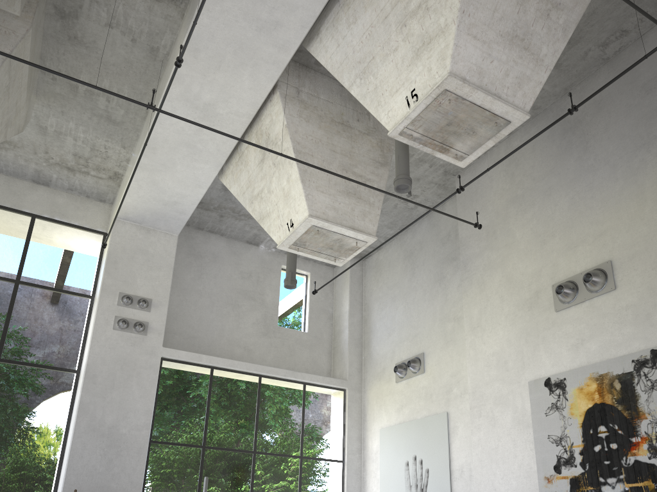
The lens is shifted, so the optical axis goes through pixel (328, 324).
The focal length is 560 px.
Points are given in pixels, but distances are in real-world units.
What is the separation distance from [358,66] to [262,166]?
2768 millimetres

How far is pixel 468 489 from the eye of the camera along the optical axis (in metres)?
10.2

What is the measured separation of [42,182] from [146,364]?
187 inches

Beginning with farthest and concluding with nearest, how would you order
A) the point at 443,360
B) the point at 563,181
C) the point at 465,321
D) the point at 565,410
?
the point at 443,360 > the point at 465,321 > the point at 563,181 > the point at 565,410

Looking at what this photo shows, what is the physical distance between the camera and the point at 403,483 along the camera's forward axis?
11.8 metres

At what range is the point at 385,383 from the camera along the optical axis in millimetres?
13266

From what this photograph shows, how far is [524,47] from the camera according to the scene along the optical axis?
6.06 m

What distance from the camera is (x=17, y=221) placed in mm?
25141

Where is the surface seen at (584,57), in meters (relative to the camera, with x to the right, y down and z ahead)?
(3.99, -4.17, 8.78)

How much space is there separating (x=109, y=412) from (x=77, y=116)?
18.3 feet

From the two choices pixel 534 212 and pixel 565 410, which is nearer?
pixel 565 410

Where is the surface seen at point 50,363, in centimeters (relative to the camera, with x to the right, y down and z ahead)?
(-1396, 198, 2829)

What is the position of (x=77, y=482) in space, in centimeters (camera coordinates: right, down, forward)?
(-459, 290, 1033)

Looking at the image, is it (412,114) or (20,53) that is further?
(20,53)

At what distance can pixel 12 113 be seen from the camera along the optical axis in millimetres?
8089

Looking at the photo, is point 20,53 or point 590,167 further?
point 590,167

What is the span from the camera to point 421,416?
11823 millimetres

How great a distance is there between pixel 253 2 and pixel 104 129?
4768 millimetres

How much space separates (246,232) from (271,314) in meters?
2.14

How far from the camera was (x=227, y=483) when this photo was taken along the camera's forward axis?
2731 cm

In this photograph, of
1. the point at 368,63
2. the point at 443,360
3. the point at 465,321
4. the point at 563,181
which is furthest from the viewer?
the point at 443,360

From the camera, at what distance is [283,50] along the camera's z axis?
790 centimetres

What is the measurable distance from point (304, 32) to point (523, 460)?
7.00m
